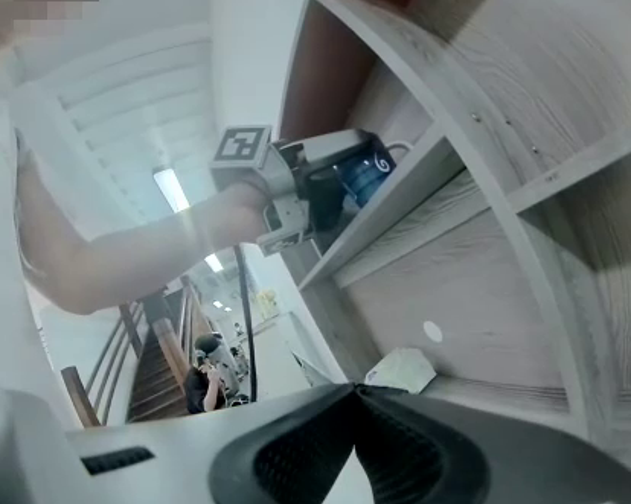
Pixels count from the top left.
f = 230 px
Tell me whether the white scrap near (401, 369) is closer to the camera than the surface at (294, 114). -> No.
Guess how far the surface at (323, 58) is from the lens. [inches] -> 10.1
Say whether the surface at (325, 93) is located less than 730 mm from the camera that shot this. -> Yes.
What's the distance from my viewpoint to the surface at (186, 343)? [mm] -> 2537
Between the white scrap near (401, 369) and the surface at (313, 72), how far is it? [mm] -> 538
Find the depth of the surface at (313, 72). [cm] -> 27.4
